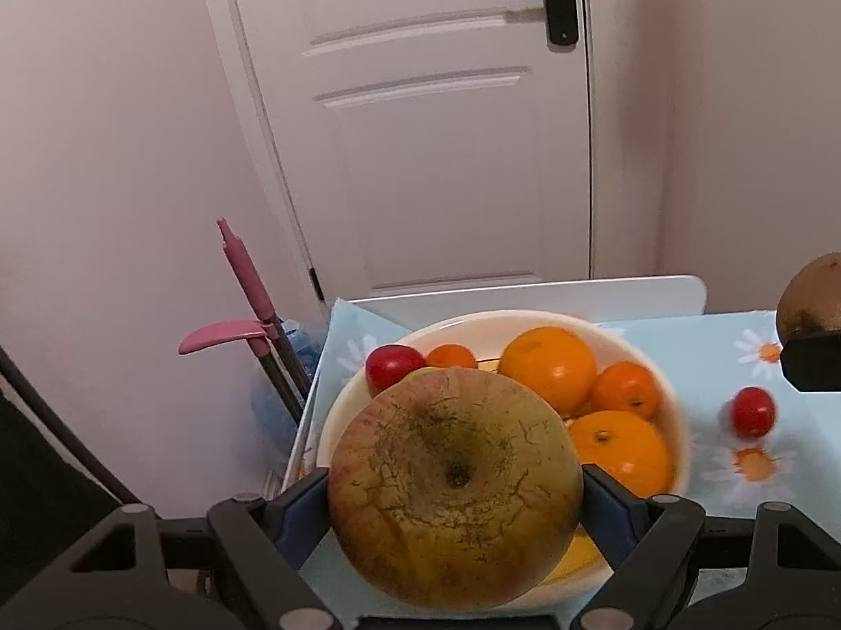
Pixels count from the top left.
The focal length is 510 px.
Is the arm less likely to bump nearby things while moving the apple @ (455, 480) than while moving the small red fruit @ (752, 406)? No.
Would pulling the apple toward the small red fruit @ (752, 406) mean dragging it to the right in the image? Yes.
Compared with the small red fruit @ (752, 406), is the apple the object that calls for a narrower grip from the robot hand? No.
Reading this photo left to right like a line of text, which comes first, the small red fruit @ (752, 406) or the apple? The apple.
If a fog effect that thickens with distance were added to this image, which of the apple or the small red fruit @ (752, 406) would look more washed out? The small red fruit.
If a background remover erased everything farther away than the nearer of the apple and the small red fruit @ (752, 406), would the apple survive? Yes.
